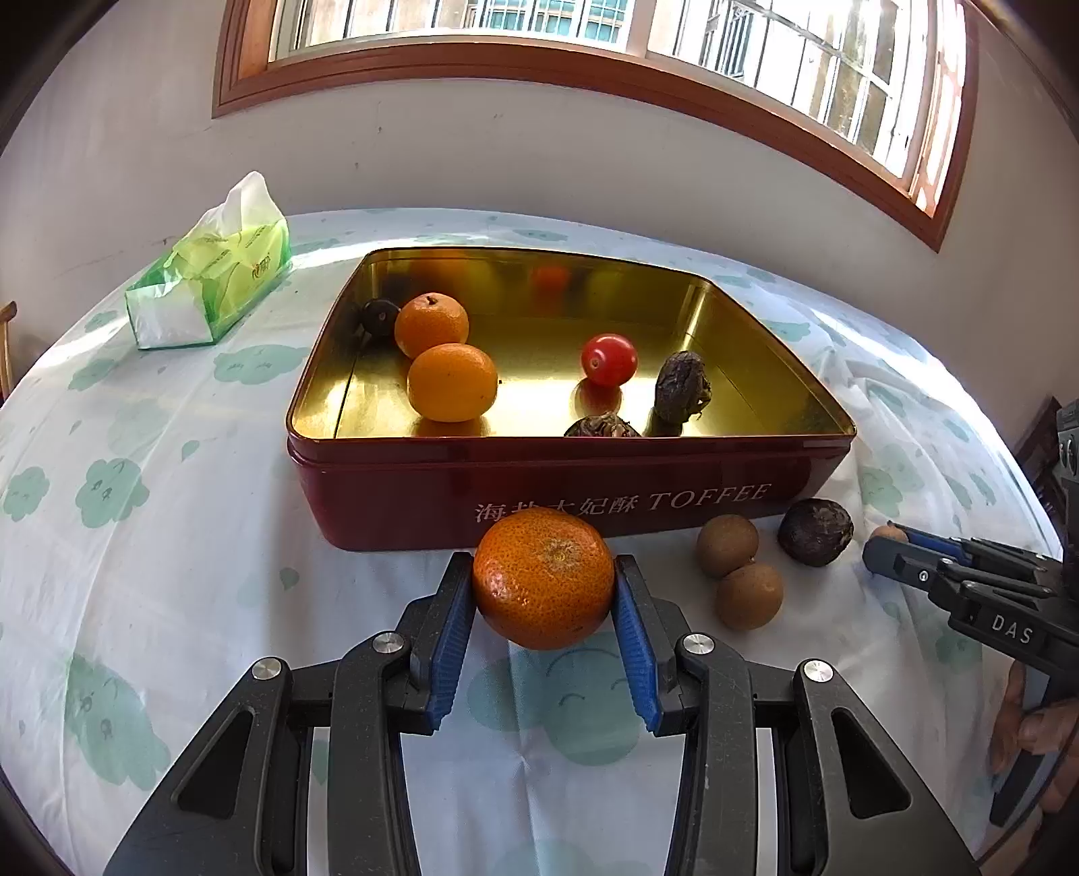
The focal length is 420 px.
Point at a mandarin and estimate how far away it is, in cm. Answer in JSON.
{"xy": [541, 567], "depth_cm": 10.3}
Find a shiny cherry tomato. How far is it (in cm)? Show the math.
Position in the image: (608, 357)
Endpoints: (581, 360), (637, 360)
Apparent size = 637 - 581 = 56 px
Actual size ~ 3.0 cm
Depth = focal length * actual size / apparent size = 420 * 3.0 / 56 = 22.5 cm
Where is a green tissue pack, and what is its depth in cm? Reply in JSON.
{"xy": [226, 263], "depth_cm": 20.4}
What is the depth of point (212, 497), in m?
0.135
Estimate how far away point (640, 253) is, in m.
0.456
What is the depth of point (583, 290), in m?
0.266
